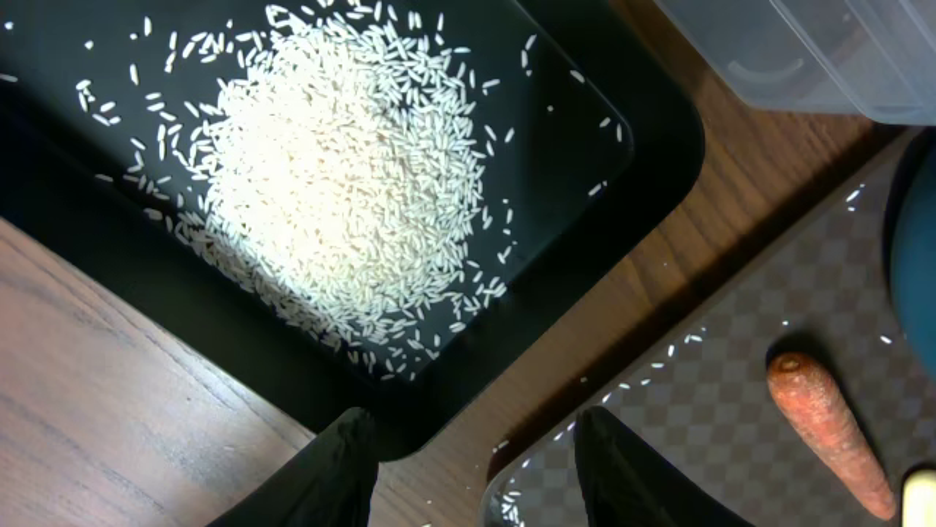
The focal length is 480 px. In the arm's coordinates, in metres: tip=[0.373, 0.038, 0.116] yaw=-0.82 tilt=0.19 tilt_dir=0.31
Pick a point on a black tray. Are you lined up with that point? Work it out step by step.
Black tray: pixel (576, 232)
Spot straight below the gripper: (447, 262)
Gap right in the picture ≈ 0.058 m
Gap up in the picture ≈ 0.015 m
Picture right, in the arm's axes = (cos(yaw), sin(yaw)) = (cos(-0.82), sin(-0.82)) = (0.682, -0.731)
Picture up, in the arm's axes = (-sin(yaw), cos(yaw)) = (0.731, 0.682)
Move = gap right × picture right + gap up × picture up = 0.058 × (0.682, -0.731) + 0.015 × (0.731, 0.682) = (0.051, -0.032) m
Goal = tip + move = (0.373, 0.038) + (0.051, -0.032) = (0.424, 0.006) m
Distance to move = √(0.051² + (-0.032)²) = 0.060 m
Lined up (within 0.02 m)? 0.060 ≥ 0.02, so no
